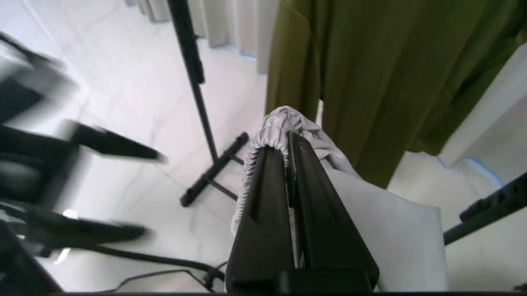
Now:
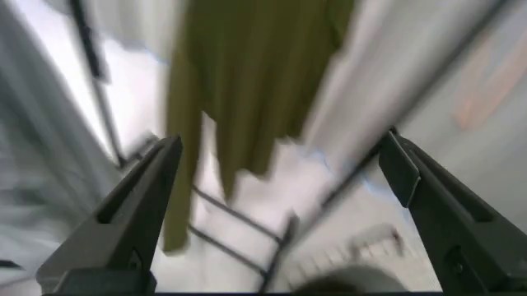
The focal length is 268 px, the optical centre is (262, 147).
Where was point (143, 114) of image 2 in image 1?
[234, 111]
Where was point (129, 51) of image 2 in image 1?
[217, 49]
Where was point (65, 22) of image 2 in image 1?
[162, 30]
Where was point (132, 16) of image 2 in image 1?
[219, 15]
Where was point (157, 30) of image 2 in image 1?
[243, 25]
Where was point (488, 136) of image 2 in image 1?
out of view
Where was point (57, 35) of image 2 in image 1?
[156, 43]
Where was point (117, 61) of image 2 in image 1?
[207, 60]
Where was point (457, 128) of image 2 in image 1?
out of view
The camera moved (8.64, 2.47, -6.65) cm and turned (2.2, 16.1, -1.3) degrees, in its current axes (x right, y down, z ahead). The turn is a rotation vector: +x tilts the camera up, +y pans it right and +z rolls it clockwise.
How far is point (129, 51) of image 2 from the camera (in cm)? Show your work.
In image 1: (217, 49)
Lens distortion: small
Corrected for the turn = (217, 49) rotated by (-2.2, -16.1, 1.3) degrees = (137, 50)
Disparity in x = 137 - 129 = 8 px, too small to triangulate
Depth by eye: about 151.8 cm
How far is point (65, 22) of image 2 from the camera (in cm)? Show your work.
In image 1: (162, 30)
Lens distortion: small
Corrected for the turn = (162, 30) rotated by (-2.2, -16.1, 1.3) degrees = (69, 21)
Disparity in x = 69 - 65 = 4 px, too small to triangulate
Depth by eye: about 150.9 cm
